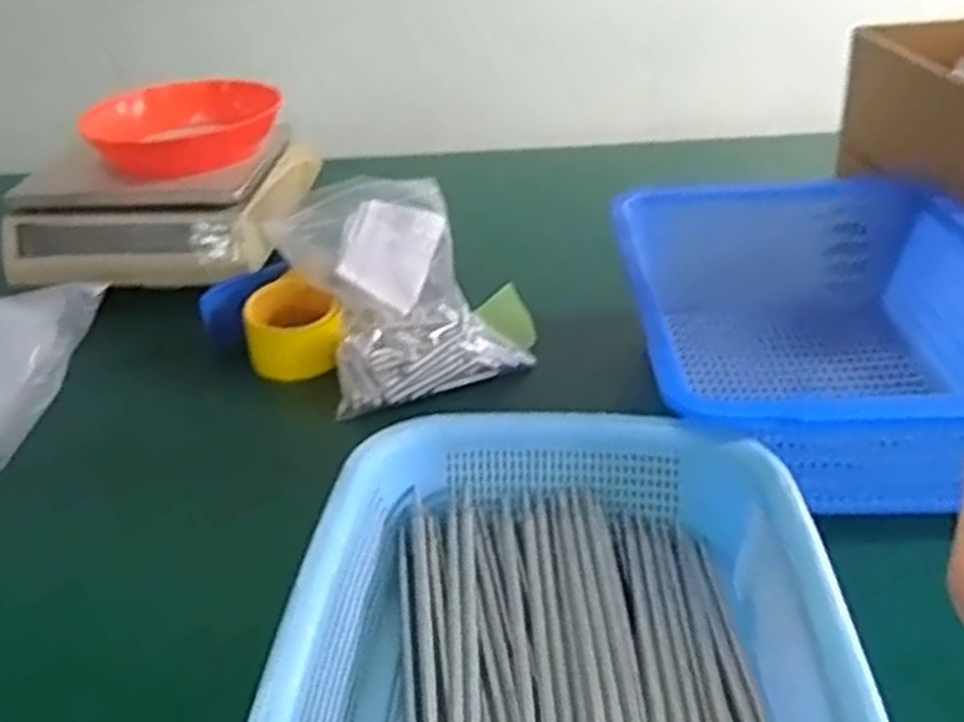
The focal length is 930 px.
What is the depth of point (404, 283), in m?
0.784
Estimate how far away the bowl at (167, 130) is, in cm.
101.1
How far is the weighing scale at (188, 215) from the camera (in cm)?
104.0
